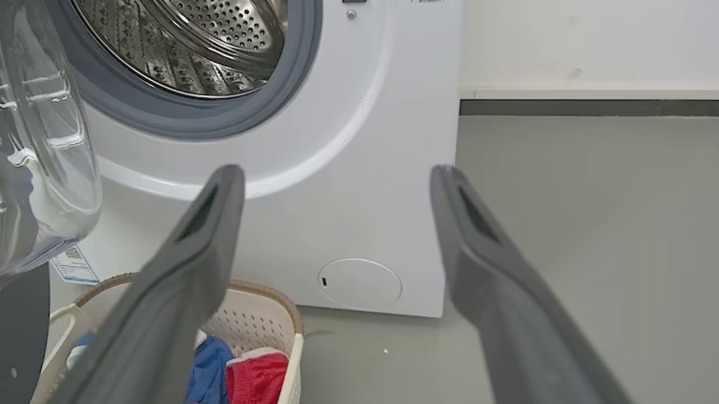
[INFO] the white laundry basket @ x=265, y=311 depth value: 59.2 cm
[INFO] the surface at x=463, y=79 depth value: 106.9 cm
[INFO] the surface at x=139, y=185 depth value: 58.5 cm
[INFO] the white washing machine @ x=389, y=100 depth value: 45.7 cm
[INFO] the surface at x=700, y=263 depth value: 76.7 cm
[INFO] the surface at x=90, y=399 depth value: 6.2 cm
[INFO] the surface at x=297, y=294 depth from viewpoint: 68.8 cm
